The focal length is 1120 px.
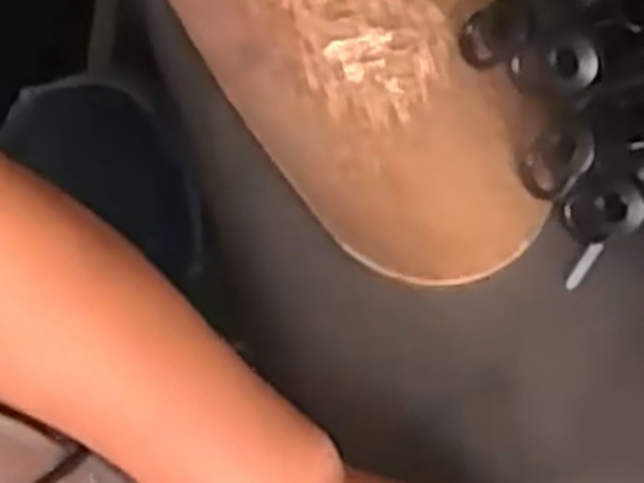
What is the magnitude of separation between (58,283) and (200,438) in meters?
0.089

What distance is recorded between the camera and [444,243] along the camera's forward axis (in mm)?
589

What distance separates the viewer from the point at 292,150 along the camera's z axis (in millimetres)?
619

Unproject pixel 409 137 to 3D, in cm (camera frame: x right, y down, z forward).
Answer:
(5.0, -5.9, 62.4)

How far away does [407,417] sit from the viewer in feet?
1.944

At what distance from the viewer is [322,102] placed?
0.627m

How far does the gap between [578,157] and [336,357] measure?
0.167 metres

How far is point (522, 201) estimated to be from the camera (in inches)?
23.61

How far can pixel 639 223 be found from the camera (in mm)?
591

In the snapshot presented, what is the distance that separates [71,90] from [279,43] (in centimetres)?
22.7

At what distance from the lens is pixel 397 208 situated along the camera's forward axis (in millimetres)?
603

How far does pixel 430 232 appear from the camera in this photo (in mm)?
592

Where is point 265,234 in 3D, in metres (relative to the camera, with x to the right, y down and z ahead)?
(-0.029, -0.005, 0.622)

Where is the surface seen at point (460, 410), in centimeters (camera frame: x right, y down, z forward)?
(7.4, 8.7, 59.1)

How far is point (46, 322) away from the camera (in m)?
0.462

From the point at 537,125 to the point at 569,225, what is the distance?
0.059 metres

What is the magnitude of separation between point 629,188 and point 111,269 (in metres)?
0.276

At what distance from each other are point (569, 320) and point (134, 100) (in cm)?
36.0
